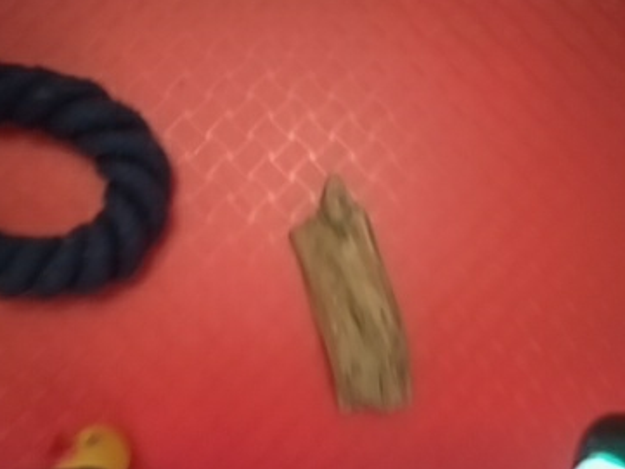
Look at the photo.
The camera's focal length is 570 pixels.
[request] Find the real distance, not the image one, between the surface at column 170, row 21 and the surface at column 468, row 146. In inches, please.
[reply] Approximately 3.6 in.
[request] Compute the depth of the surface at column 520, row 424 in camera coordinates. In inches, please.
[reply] Approximately 6.2 in.
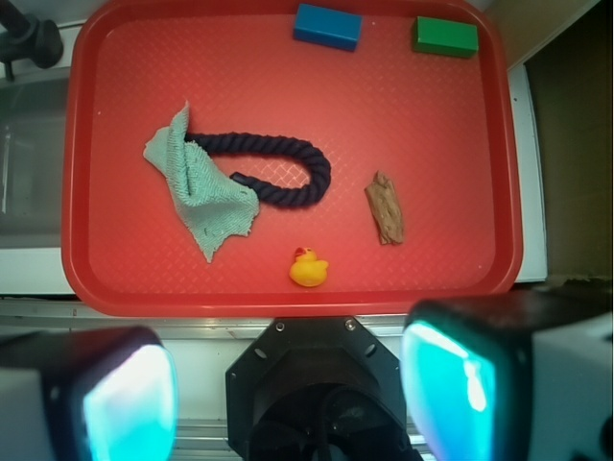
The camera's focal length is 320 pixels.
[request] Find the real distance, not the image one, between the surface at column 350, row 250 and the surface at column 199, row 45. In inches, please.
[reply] Approximately 9.2 in.
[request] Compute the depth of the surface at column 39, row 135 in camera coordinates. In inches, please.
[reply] Approximately 11.4 in.
